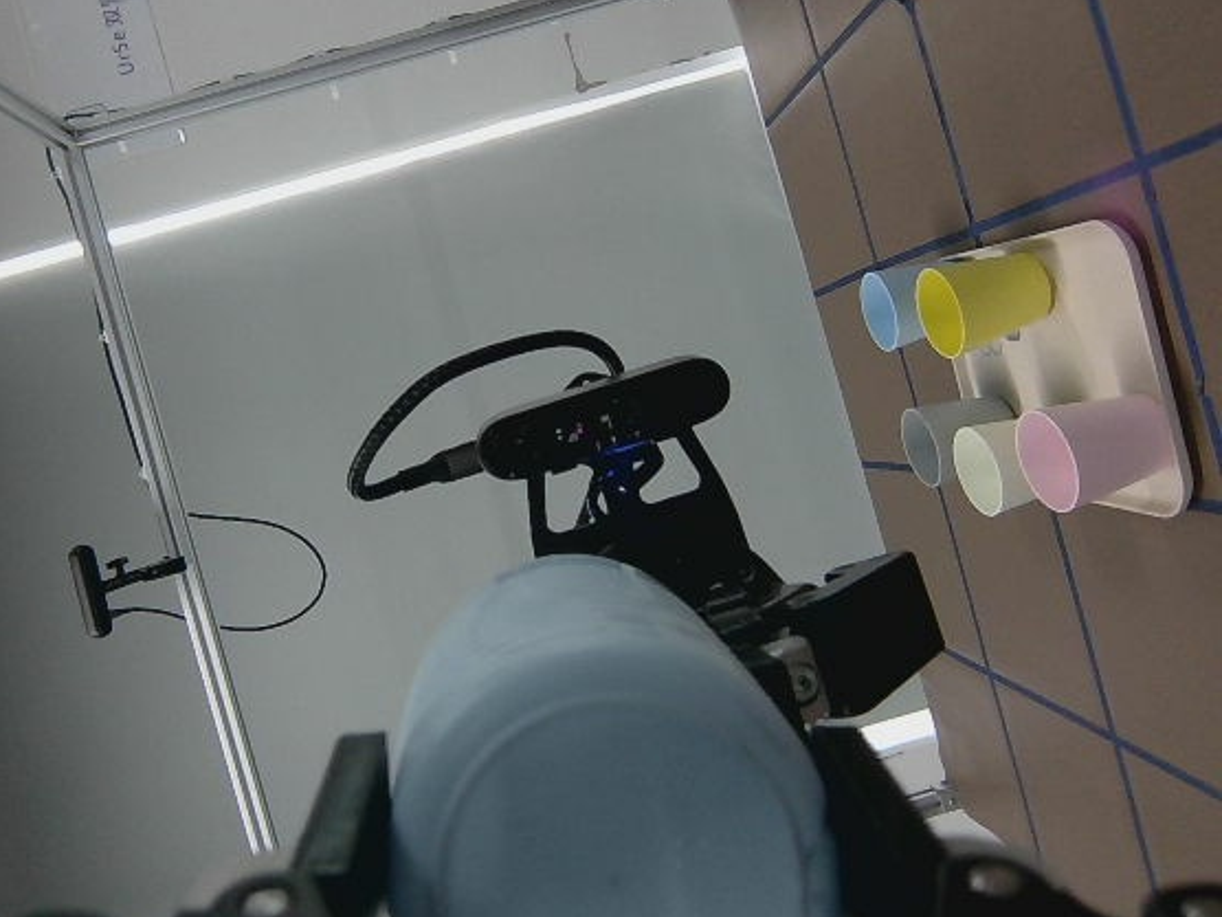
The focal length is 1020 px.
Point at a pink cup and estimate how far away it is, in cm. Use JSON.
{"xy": [1082, 454], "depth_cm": 69.9}
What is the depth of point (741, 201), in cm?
184.2
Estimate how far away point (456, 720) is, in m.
0.14
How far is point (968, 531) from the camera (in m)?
1.11
